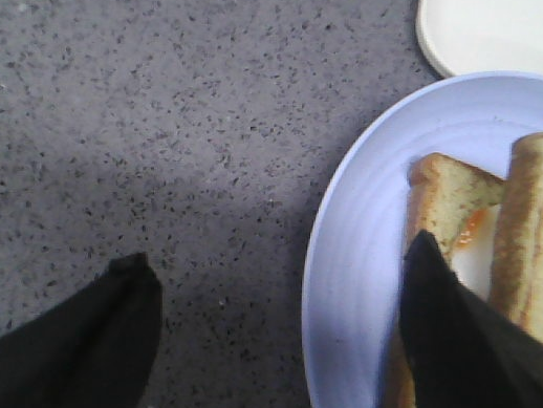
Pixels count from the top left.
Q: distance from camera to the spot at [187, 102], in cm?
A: 22.9 centimetres
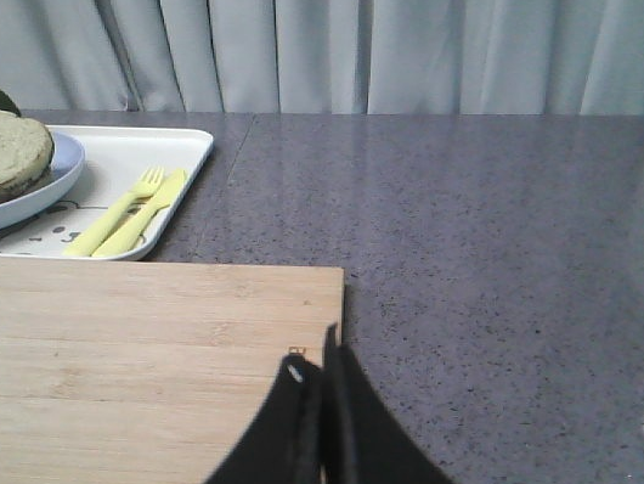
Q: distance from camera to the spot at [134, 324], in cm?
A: 35.9 centimetres
